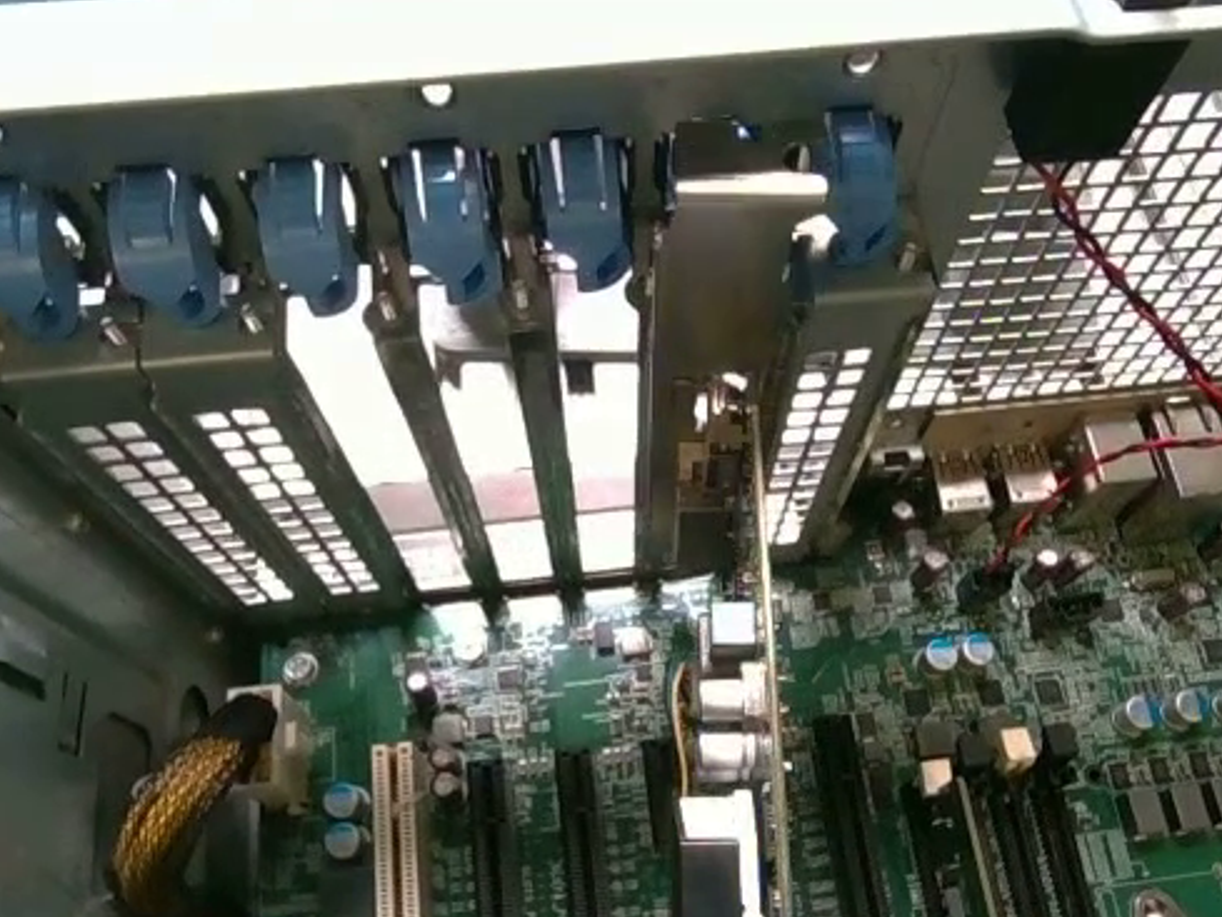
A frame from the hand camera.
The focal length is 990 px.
the blue clips max extent (metres)	0.020
one of the blue clips real width (metres)	0.013
the blue clips depth (metres)	0.136
